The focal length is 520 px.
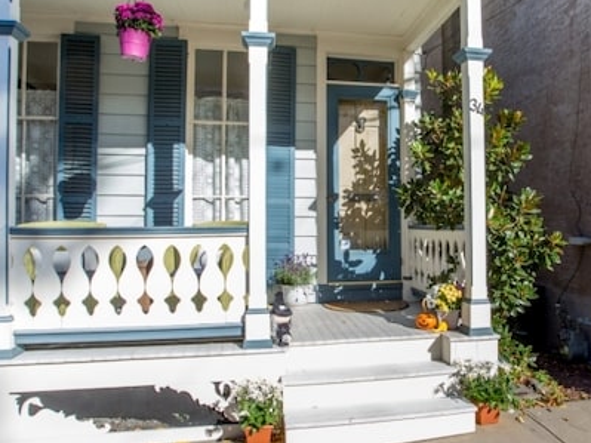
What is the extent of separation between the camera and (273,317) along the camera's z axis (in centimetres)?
367

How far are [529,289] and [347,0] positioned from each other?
292cm

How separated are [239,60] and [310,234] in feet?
6.23

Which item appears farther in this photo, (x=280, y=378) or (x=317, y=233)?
(x=317, y=233)

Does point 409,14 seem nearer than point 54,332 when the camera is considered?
No

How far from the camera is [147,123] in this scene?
497cm

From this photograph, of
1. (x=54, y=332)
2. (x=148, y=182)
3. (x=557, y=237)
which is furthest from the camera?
(x=148, y=182)

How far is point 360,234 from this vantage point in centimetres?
531

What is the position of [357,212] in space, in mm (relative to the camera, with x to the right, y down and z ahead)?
(650, -97, 5310)

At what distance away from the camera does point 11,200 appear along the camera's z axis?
134 inches

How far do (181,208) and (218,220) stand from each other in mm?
372

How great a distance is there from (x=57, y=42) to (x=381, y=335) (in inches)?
158

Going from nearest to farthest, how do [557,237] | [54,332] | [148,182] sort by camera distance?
[54,332], [557,237], [148,182]

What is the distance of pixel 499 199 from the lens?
4.28m

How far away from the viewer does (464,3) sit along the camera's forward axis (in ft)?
12.6

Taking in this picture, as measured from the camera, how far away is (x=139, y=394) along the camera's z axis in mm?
3517

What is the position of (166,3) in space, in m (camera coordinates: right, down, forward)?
(-1.16, -1.97, 4.61)

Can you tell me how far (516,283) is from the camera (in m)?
4.08

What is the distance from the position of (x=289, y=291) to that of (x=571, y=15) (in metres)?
3.87

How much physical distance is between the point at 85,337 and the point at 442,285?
2.61 meters

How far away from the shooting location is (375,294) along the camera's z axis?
17.3ft

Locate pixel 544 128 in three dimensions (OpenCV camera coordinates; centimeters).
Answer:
(266, -100, 533)

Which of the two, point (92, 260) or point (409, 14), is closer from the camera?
point (92, 260)
